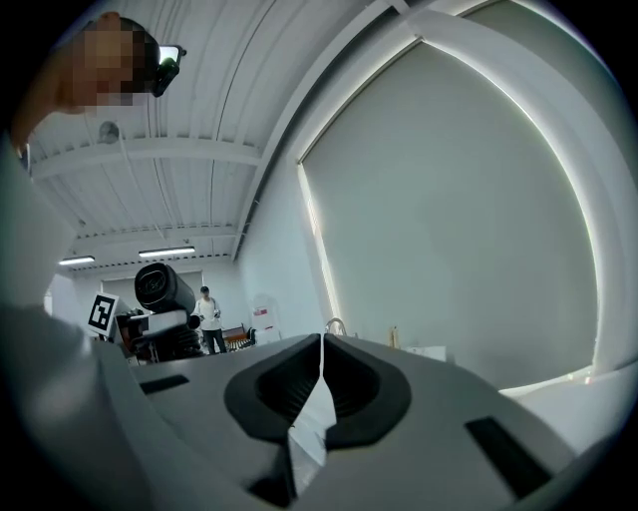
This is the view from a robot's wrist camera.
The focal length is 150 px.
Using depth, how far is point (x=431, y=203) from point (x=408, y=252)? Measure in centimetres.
28.8 cm

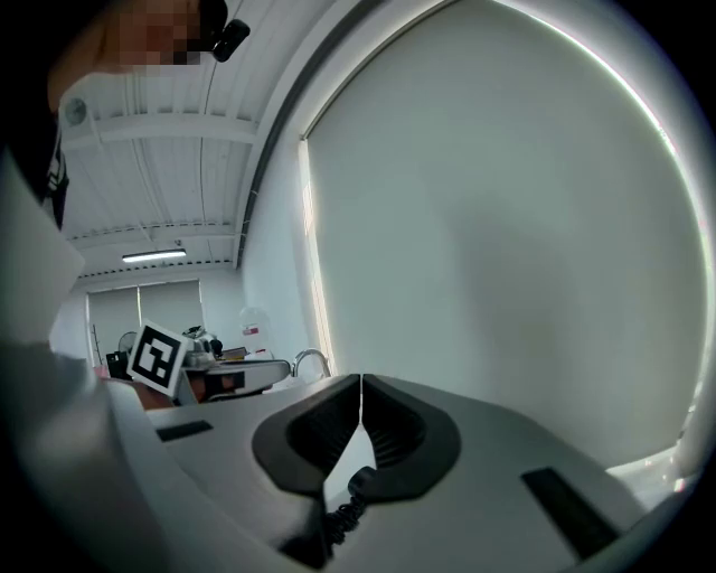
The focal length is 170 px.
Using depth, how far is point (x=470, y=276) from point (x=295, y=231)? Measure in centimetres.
93.4 cm

